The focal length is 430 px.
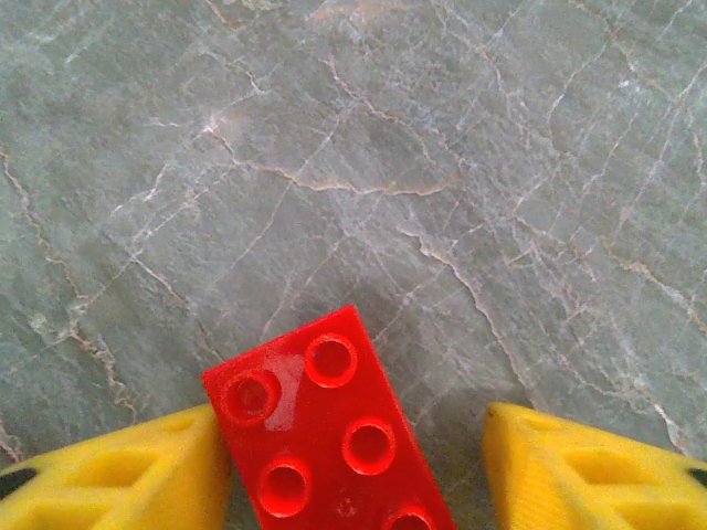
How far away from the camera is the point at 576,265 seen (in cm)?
10.1

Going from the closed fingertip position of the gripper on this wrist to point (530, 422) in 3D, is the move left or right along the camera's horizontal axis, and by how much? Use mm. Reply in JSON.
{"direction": "right", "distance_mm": 32}

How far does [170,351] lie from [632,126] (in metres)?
0.124

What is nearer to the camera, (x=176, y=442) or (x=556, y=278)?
(x=176, y=442)

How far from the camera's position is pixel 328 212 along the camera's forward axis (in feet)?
0.339

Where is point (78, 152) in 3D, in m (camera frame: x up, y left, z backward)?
(0.027, 0.069, -0.106)

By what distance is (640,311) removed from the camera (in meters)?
0.100

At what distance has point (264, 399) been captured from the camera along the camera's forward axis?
0.077 m

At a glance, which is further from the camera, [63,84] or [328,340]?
[63,84]

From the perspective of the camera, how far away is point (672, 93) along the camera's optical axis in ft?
0.353

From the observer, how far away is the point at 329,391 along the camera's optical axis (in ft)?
0.249

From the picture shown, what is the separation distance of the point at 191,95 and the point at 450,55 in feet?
0.217

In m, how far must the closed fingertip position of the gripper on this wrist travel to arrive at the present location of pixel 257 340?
0.029

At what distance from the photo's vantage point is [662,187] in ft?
0.342

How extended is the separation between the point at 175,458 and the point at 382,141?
0.080m

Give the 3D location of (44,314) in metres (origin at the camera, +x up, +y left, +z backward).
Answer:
(-0.012, 0.073, -0.100)

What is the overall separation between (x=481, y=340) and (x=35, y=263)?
106 mm

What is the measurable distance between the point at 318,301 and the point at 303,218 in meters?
0.020

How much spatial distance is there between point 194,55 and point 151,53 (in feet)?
0.037

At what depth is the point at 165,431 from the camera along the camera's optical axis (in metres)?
0.077

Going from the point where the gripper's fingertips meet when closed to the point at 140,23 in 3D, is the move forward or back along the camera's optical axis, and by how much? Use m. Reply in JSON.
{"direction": "forward", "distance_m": 0.017}

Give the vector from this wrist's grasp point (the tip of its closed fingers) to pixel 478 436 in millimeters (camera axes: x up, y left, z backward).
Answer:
(-4, -27, -3)

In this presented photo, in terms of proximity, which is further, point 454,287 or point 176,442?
point 454,287

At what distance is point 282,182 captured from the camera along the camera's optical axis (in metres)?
0.104

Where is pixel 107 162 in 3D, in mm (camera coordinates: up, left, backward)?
(24, 62, -105)
